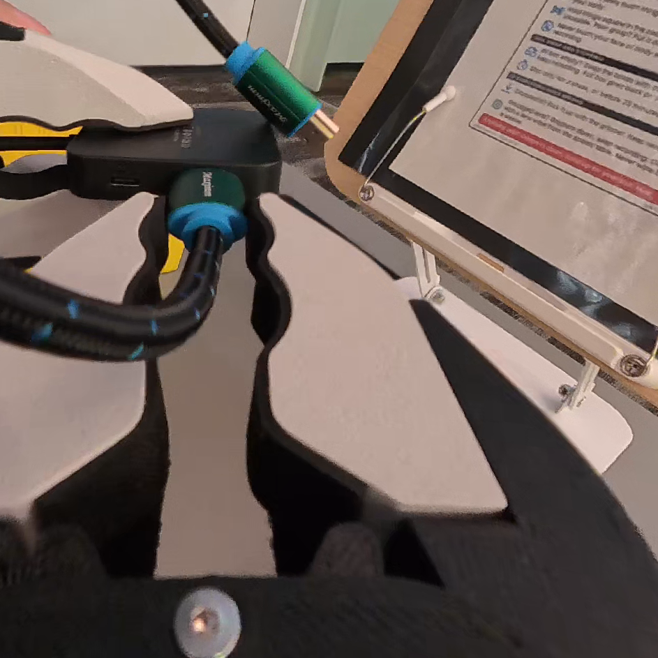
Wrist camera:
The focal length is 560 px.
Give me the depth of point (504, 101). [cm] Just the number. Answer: 38.5
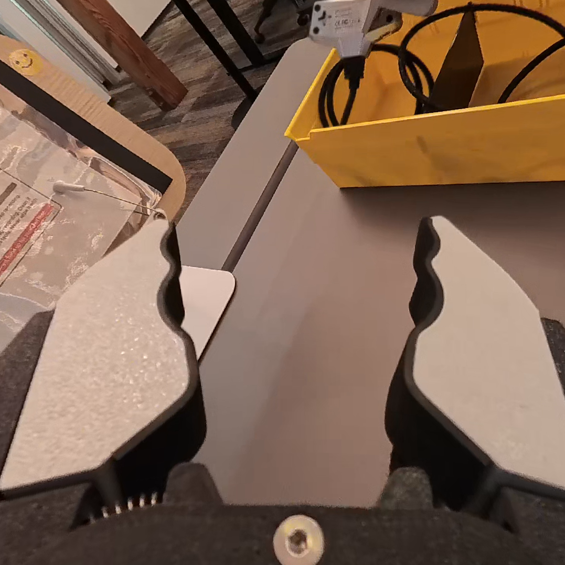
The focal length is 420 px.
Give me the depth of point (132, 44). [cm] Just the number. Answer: 273.0
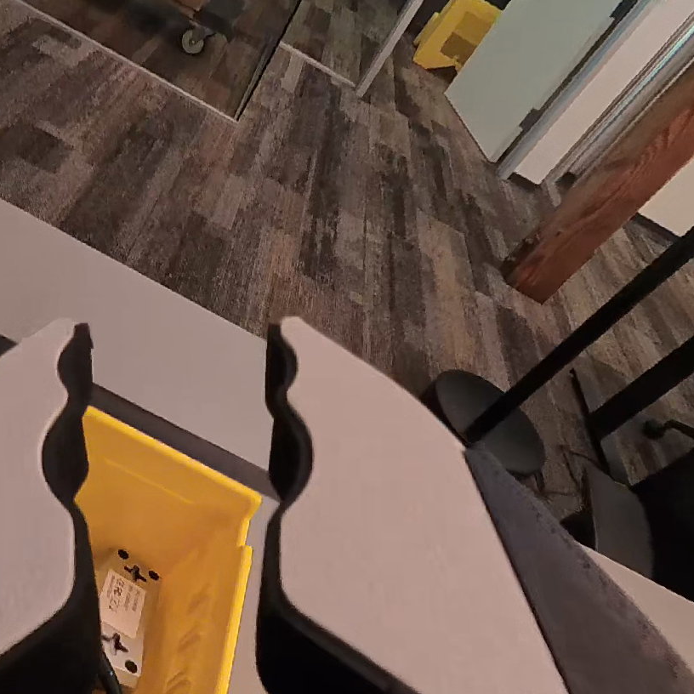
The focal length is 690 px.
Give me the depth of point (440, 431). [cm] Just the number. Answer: 10.3
